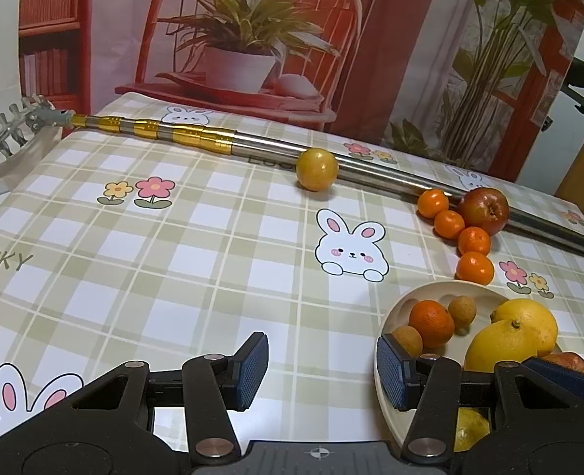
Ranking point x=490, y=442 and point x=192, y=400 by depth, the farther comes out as point x=192, y=400.
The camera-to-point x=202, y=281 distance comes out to 27.0 centimetres.
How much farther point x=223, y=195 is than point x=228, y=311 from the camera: 10.7 centimetres.
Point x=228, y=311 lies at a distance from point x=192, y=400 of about 17.9 centimetres.
